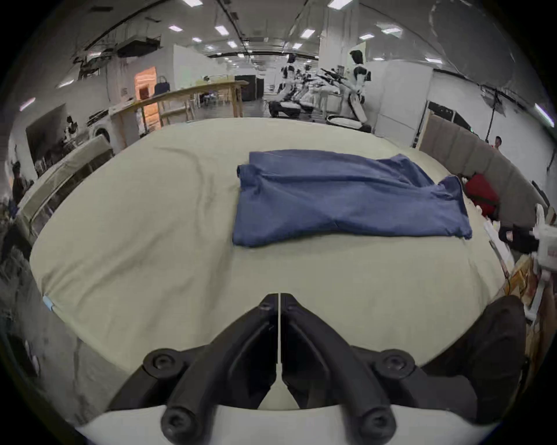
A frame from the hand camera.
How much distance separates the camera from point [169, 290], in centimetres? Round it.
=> Roughly 16 centimetres
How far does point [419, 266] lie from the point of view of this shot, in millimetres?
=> Roughly 196 millimetres
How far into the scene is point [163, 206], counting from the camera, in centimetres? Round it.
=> Roughly 25 centimetres
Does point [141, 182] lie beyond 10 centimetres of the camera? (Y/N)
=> Y
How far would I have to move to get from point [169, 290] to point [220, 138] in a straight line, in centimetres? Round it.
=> Roughly 56 centimetres
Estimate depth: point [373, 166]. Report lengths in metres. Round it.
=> Roughly 0.42 metres
